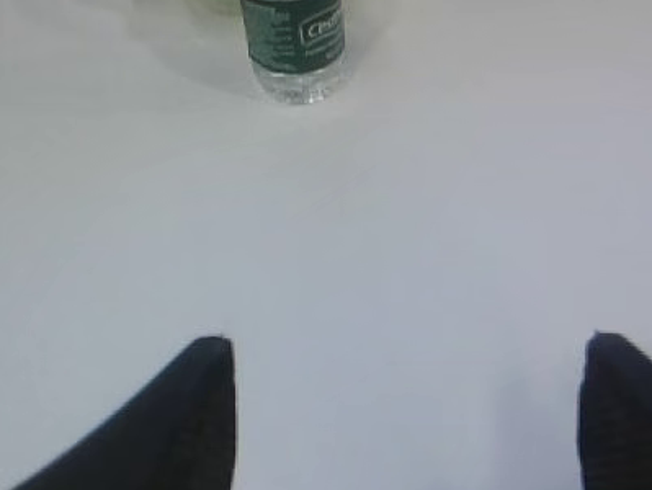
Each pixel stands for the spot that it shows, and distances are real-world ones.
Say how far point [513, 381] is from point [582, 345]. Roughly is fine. Estimated: 4cm.
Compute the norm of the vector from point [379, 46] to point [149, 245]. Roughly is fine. They're about 21cm apart.
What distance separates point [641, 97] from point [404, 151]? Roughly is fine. It comes to 16cm.
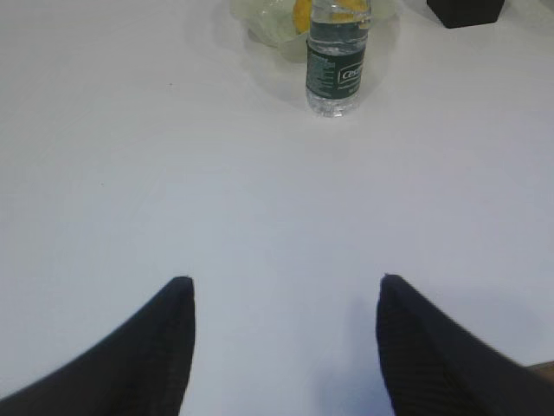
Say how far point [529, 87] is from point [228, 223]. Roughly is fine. Estimated: 39cm.
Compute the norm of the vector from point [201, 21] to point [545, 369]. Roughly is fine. They're about 57cm apart.
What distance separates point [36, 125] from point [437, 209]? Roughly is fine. It comes to 44cm.
